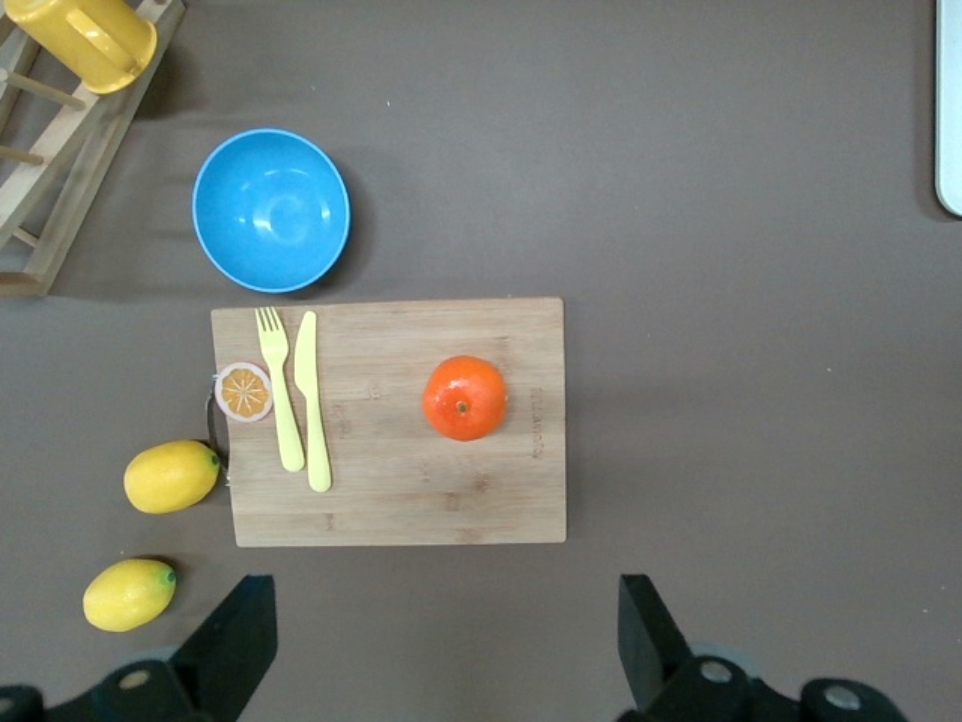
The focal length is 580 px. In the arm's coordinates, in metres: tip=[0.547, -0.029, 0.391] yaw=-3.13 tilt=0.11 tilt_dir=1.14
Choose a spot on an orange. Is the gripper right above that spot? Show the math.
Orange: at (466, 391)
Spot straight below the gripper: (493, 358)
Error right in the picture ≈ -0.021 m
Error up in the picture ≈ -0.018 m
Picture right, in the arm's axes = (cos(yaw), sin(yaw)) = (cos(-3.13), sin(-3.13)) = (-1.000, -0.012)
Picture up, in the arm's axes = (-sin(yaw), cos(yaw)) = (0.012, -1.000)
Move = error right × picture right + error up × picture up = -0.021 × (-1.000, -0.012) + (-0.018) × (0.012, -1.000) = (0.021, 0.018) m
Target = tip + move = (0.547, -0.029) + (0.021, 0.018) = (0.568, -0.011) m
Distance to move = √(0.021² + 0.018²) = 0.028 m
Lined up (within 0.02 m)? 0.028 ≥ 0.02, so no
